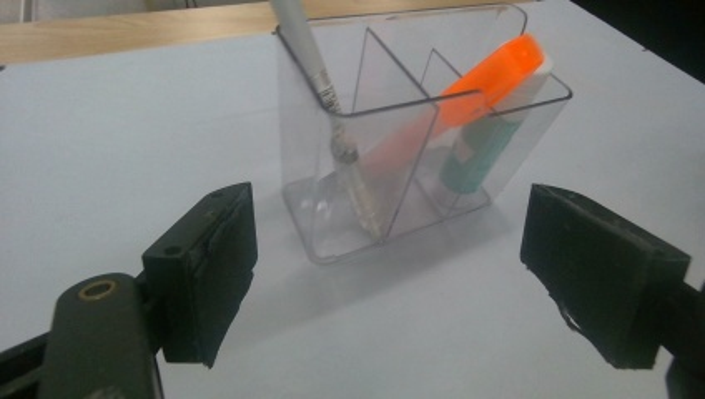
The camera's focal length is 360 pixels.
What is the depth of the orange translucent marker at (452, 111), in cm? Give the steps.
True size ≈ 7.7 cm
Edge pixels: (377, 171), (538, 45)
Apparent size = √((538 − 377)² + (171 − 45)²) = 204 px
Distance = focal length × true size / apparent size = 360 × 7.7 / 204 = 13.6 cm
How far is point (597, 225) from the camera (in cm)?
7.5
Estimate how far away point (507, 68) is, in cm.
13.6
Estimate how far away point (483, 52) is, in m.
0.20
